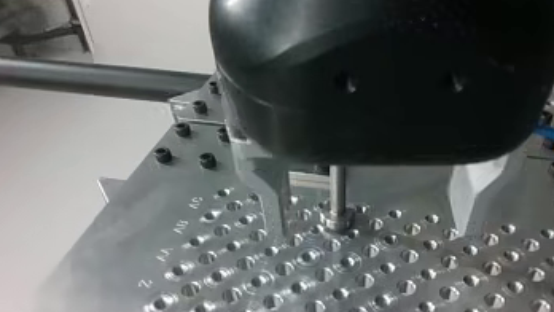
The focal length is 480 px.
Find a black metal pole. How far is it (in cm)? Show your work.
Position in the image: (86, 78)
Endpoints: (98, 94), (101, 66)
Size in pixels = sqrt((101 - 98)^2 + (94 - 66)^2) = 28 px
Real size ≈ 2.7 cm
Distance from the camera = focal length * real size / size in pixels = 480 * 2.7 / 28 = 46.3 cm
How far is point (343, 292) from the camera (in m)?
0.23
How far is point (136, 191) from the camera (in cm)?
28.7
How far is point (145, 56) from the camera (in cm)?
170.7
